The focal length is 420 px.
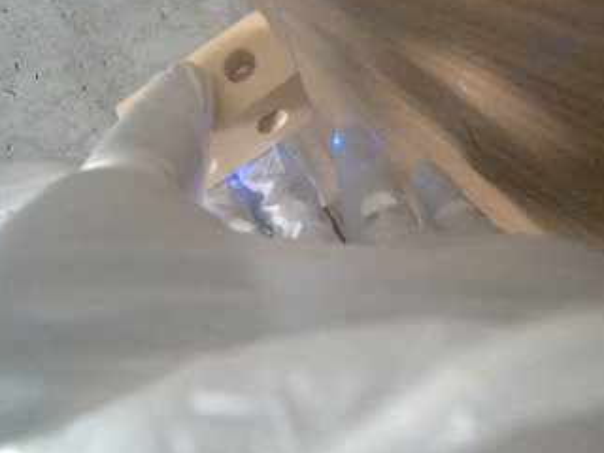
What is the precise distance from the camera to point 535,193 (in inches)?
6.56

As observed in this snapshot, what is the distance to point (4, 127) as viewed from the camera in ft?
2.266

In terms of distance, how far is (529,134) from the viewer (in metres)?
0.154

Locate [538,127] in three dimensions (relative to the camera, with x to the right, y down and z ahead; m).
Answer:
(0.084, -0.033, 0.147)

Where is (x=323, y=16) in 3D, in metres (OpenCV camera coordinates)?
(0.018, -0.158, 0.335)

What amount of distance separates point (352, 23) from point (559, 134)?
181mm

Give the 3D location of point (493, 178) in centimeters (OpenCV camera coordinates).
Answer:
(8.8, -2.1, 19.2)

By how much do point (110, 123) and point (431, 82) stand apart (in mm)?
680

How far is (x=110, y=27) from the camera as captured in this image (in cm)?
66.0

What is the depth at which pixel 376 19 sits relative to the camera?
240mm

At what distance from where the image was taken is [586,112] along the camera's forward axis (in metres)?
0.125

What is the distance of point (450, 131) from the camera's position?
0.213 m

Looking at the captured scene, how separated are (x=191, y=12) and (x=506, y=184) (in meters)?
0.649

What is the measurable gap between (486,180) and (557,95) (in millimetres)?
70

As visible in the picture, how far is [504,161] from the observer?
0.177m

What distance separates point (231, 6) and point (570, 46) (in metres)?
0.678

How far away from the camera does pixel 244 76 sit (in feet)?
0.421
